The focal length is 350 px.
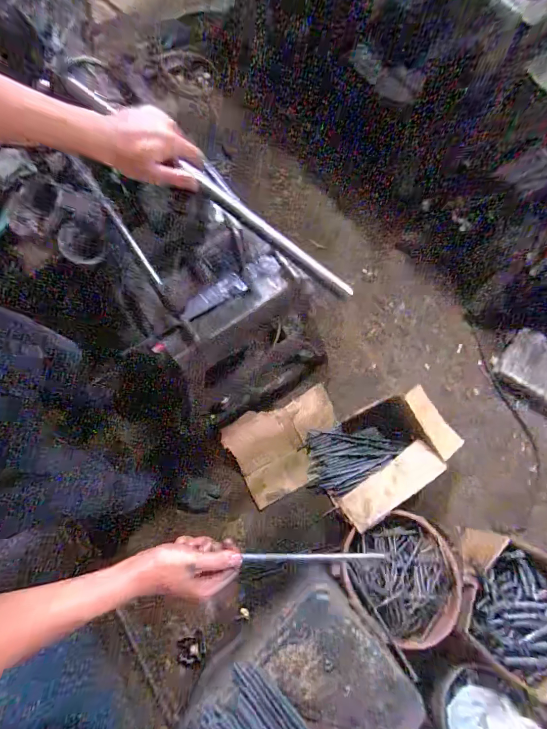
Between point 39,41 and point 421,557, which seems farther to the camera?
point 421,557

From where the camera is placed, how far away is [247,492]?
1158 mm

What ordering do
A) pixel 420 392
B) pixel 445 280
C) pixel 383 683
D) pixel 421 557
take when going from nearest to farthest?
pixel 383 683 < pixel 421 557 < pixel 420 392 < pixel 445 280

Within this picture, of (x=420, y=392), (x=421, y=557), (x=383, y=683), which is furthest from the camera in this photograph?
(x=420, y=392)

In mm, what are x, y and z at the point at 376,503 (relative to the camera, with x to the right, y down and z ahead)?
(317, 427, 1089)

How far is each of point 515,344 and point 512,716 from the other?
3.419 ft

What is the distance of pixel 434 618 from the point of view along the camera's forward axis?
919 millimetres

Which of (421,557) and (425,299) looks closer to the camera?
(421,557)

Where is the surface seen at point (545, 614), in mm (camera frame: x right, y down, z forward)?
(660, 606, 858)

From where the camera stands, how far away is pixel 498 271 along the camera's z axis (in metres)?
1.223

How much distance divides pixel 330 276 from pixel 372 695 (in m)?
0.847

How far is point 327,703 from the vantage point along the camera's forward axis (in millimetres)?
723

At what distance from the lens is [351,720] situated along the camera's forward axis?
27.90 inches

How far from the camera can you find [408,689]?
0.717 metres

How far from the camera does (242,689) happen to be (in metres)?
0.743

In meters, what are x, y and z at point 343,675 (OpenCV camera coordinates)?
(0.144, 0.647, 0.736)

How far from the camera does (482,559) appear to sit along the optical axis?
949 mm

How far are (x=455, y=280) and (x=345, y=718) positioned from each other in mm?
1274

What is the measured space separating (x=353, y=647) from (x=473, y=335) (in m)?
1.052

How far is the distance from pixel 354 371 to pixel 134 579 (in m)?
1.073

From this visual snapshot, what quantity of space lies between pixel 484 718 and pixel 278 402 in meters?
0.943

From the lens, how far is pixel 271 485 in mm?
1174

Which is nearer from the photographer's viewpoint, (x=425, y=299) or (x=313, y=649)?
(x=313, y=649)
